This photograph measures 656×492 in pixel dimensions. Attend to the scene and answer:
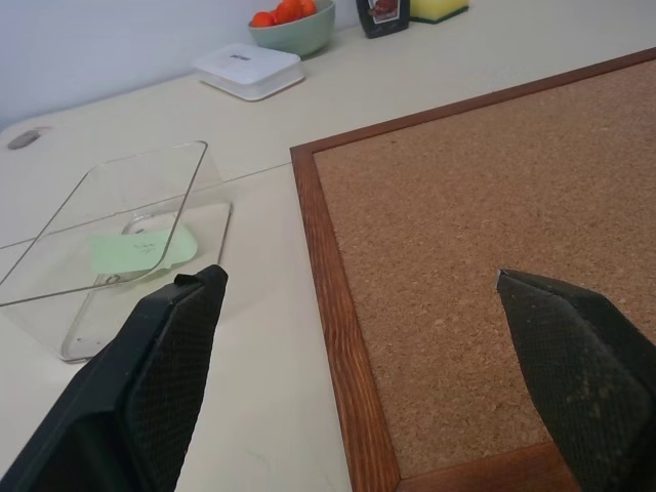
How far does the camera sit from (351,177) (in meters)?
0.299

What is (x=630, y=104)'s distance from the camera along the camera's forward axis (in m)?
0.289

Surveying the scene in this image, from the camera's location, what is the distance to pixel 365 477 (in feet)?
0.472

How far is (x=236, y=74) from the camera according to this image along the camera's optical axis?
51.8 centimetres

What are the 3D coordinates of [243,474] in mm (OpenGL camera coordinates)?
(-36, -93, -164)

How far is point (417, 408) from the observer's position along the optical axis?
16.0cm

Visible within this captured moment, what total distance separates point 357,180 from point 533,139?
0.418ft

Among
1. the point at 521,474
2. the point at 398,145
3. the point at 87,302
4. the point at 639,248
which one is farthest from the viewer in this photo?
the point at 398,145

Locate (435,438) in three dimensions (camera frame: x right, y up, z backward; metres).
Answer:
(0.040, -0.071, -0.150)

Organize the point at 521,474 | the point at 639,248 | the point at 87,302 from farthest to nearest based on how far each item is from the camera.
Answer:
the point at 87,302 > the point at 639,248 > the point at 521,474

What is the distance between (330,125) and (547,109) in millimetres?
192

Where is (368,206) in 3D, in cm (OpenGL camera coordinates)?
(2.6, 2.8, -26.8)

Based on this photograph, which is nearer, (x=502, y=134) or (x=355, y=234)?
(x=355, y=234)

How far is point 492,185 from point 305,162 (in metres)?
0.147

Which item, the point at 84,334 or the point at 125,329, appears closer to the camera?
the point at 125,329

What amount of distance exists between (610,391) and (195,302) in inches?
2.98

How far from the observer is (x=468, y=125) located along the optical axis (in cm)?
31.6

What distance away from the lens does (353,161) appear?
316 mm

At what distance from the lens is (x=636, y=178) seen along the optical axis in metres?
0.228

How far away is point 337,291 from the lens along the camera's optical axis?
0.215m

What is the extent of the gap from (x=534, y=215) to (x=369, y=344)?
0.122m

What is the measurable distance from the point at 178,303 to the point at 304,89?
0.469 meters

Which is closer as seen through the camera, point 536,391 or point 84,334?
point 536,391
